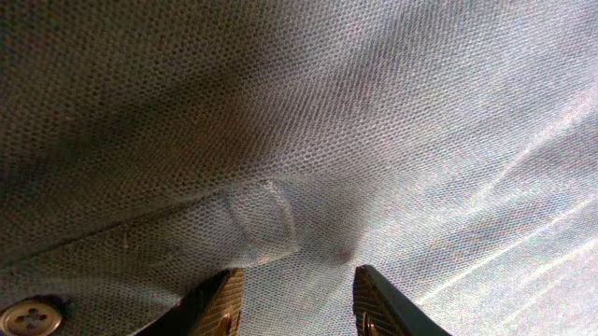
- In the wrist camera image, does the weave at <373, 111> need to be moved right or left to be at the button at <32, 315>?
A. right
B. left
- B
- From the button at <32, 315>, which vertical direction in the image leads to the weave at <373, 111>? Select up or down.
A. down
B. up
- B
